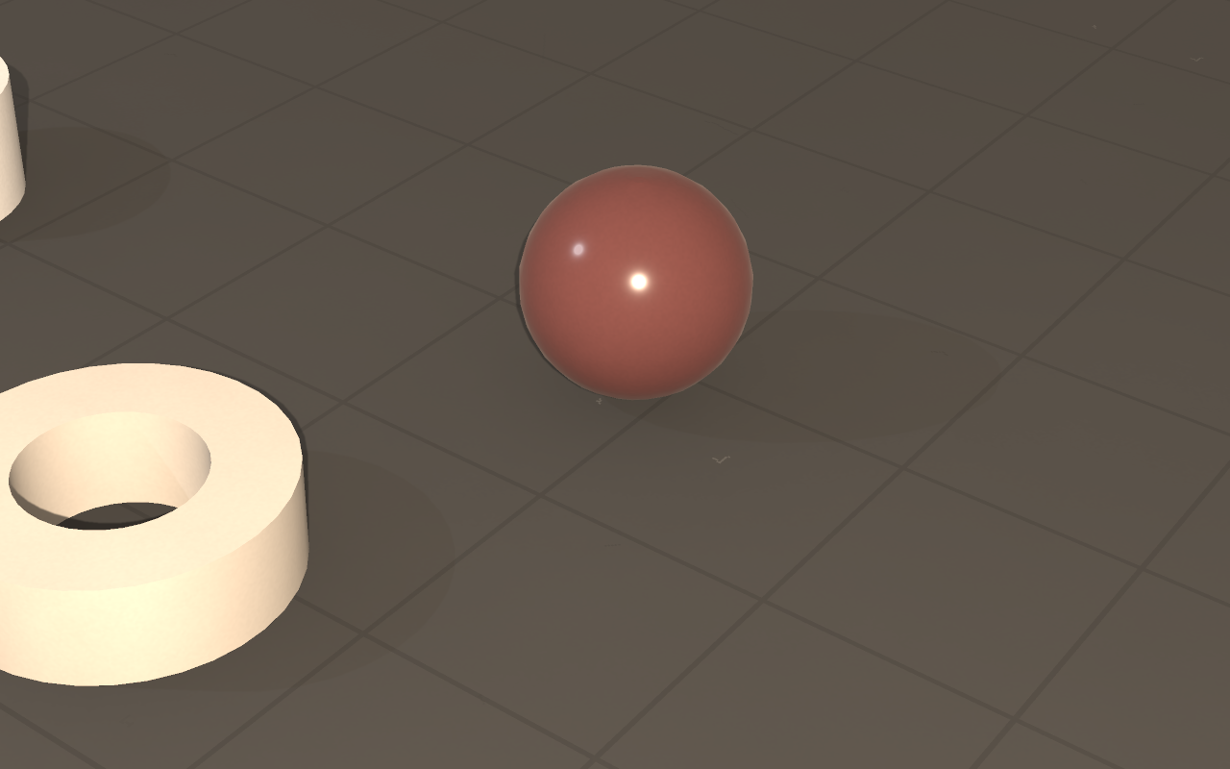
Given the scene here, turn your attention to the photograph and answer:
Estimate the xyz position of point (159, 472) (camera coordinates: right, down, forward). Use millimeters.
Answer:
(-78, 15, 363)

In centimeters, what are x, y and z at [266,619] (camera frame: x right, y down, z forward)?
(-5.6, 3.8, 34.0)

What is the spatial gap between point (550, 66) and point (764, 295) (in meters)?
0.112

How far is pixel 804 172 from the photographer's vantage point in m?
0.470

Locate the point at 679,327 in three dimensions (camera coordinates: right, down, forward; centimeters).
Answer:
(1.1, -1.0, 37.1)

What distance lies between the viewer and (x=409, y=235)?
1.457 feet

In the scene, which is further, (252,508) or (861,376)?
(861,376)

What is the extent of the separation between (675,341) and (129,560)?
103mm

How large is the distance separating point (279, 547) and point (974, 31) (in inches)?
10.57

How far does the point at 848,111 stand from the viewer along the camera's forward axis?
1.625 feet

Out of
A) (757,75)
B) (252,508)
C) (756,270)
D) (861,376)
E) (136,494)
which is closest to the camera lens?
(252,508)

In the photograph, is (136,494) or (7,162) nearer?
(136,494)

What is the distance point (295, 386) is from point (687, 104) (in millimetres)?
142

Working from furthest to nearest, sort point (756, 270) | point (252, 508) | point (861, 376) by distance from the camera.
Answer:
point (756, 270) → point (861, 376) → point (252, 508)

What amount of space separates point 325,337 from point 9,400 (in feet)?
0.233

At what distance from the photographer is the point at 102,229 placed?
0.443 metres

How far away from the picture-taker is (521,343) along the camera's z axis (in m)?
0.411

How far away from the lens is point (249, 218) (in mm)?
448

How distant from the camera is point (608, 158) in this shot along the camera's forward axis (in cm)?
47.4

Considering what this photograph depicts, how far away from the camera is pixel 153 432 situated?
0.358 m

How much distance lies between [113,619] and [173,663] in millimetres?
13

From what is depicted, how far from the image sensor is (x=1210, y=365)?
41.0 cm
